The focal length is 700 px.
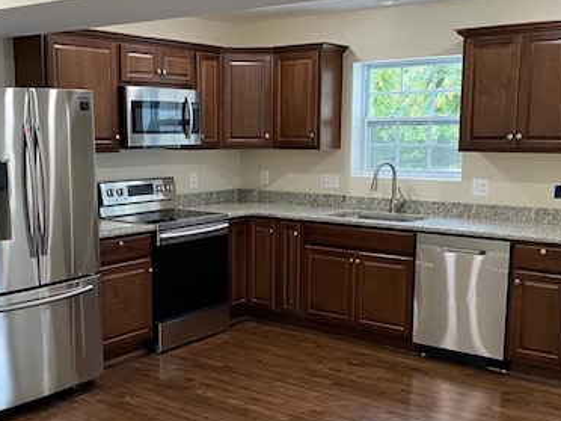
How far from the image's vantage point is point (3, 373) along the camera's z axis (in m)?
3.61

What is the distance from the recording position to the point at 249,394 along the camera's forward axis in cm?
410

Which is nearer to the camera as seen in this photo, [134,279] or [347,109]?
[134,279]

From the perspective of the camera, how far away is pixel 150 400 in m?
3.97

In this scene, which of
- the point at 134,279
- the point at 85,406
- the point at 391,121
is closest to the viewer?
the point at 85,406

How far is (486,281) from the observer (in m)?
4.50

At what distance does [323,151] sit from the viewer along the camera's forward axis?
19.4 feet

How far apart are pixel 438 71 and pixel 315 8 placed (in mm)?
1050

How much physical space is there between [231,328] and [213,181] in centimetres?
135

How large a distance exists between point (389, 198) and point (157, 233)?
1935 millimetres

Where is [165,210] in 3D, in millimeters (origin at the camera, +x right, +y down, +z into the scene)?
(-917, 1, 5477)

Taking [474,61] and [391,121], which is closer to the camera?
[474,61]

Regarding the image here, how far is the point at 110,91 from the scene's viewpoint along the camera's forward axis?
4725 mm

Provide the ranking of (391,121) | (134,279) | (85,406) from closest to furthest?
1. (85,406)
2. (134,279)
3. (391,121)

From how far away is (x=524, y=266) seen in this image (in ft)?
14.3

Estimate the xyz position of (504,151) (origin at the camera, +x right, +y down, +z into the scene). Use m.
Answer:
(1.48, -0.38, 4.76)

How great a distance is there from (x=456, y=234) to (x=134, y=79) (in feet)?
7.99

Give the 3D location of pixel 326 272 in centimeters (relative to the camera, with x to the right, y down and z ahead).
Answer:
(34, 47, 523)

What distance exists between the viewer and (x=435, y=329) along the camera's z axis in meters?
4.75

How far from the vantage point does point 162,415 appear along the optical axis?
376cm

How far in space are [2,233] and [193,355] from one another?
1734 millimetres

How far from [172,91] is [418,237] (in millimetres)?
2060

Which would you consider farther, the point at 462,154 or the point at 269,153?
the point at 269,153
